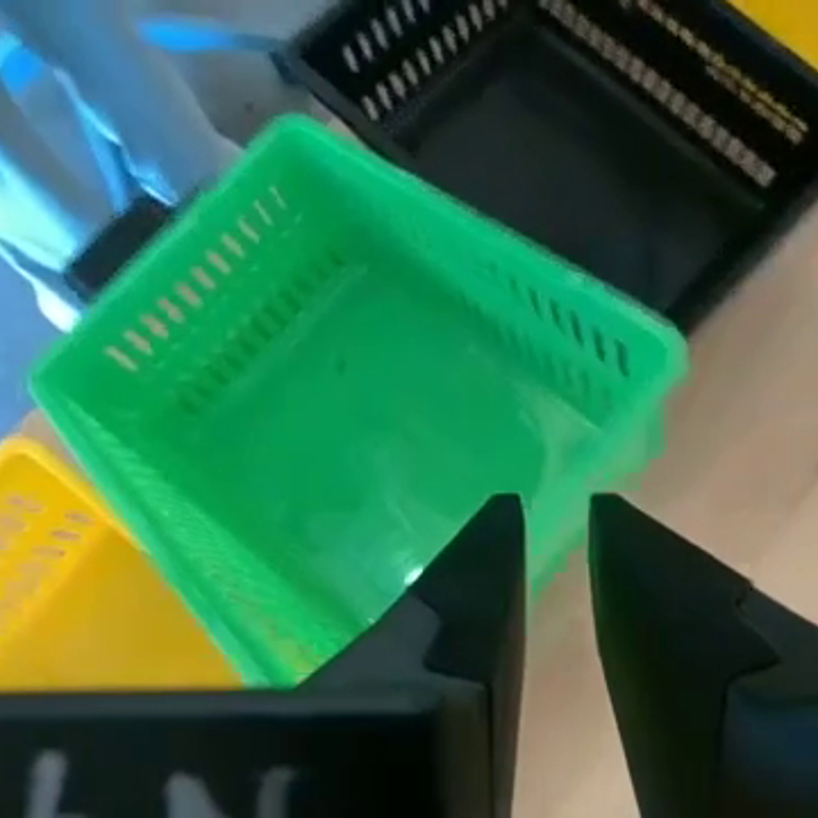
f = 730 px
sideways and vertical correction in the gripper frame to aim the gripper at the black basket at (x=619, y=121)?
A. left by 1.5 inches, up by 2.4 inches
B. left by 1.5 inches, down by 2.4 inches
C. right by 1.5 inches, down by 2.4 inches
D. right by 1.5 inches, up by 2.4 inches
D
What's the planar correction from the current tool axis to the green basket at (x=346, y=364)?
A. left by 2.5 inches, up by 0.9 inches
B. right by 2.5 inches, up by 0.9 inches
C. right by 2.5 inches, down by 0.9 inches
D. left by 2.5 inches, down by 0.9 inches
D
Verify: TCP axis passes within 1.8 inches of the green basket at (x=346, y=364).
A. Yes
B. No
B
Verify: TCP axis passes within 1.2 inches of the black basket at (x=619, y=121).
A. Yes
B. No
B
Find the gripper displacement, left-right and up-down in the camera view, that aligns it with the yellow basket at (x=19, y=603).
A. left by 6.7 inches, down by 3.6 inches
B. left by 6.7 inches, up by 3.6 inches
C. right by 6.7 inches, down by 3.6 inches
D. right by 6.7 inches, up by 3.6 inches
A
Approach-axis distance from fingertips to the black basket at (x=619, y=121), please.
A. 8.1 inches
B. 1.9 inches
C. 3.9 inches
A
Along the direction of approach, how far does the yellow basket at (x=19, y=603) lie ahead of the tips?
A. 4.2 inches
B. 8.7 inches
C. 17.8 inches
A
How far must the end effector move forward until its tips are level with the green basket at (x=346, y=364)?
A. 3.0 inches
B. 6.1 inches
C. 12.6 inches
B
